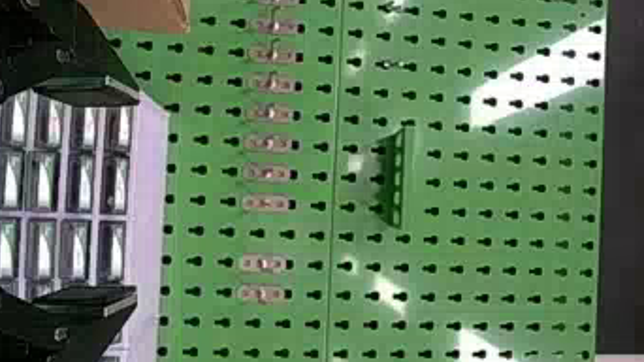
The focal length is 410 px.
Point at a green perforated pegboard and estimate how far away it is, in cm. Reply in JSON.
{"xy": [434, 238], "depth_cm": 69.9}
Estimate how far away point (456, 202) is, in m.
0.697
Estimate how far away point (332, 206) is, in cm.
67.6
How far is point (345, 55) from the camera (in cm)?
68.5
